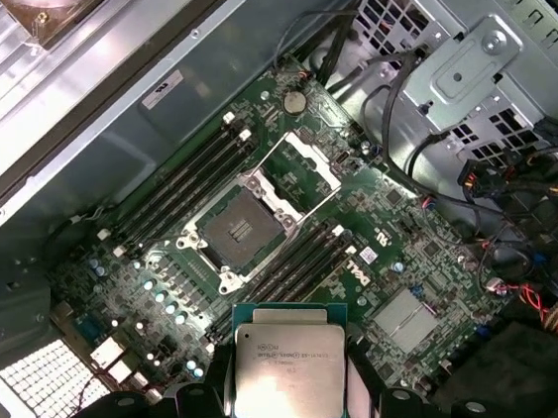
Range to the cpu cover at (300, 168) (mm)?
356
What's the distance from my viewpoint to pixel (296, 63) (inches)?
14.3
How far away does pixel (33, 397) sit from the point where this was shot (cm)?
23.2
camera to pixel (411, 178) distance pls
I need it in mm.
350
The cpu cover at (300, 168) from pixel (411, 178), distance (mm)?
98
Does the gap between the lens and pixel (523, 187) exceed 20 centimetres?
yep
